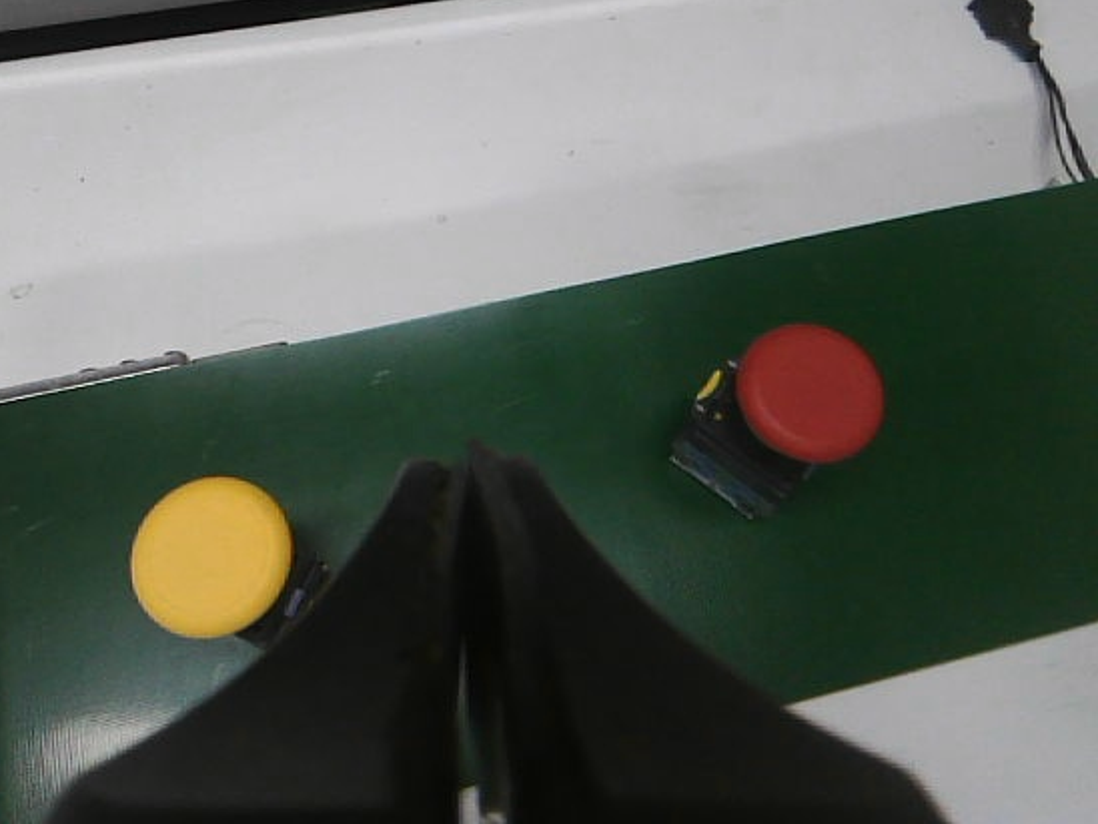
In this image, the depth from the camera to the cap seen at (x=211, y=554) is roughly 26.0 centimeters.
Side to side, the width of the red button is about 4.0 centimeters.
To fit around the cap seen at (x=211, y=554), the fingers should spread 4.2 centimeters.
